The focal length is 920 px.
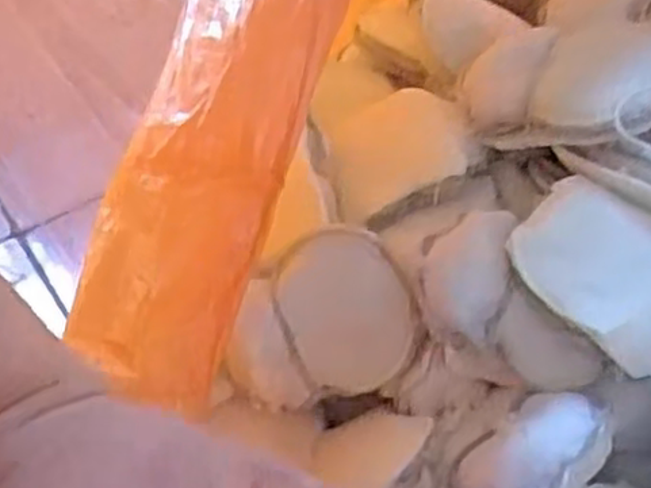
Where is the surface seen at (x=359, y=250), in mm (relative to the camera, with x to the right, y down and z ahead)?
(27, 6, 746)

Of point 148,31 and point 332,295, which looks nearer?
point 332,295

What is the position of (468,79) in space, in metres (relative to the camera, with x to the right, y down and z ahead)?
(0.127, -0.146, 0.824)

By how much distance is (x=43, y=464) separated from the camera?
24.3cm

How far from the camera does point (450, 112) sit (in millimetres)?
840

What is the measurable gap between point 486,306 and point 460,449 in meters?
0.120

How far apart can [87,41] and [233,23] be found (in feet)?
2.804

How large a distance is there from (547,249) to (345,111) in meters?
0.274

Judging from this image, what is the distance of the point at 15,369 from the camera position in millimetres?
271

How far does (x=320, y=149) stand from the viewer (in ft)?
2.742

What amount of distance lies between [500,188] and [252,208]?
11.70 inches

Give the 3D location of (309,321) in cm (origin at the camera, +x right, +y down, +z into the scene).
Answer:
(-1.4, 6.5, 76.5)

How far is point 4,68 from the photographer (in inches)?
48.19

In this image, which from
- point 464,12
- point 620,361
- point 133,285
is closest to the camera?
point 133,285

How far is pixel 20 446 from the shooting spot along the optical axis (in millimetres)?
249

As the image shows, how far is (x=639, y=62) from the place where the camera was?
742 mm

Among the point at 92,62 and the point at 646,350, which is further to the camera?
the point at 92,62

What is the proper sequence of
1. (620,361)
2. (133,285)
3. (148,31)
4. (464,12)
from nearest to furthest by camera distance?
1. (133,285)
2. (620,361)
3. (464,12)
4. (148,31)

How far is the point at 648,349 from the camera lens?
2.259 ft

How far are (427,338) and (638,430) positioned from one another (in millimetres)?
179

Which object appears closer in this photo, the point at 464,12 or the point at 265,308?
the point at 265,308

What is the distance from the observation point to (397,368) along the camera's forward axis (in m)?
0.760

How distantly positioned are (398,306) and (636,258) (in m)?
0.183
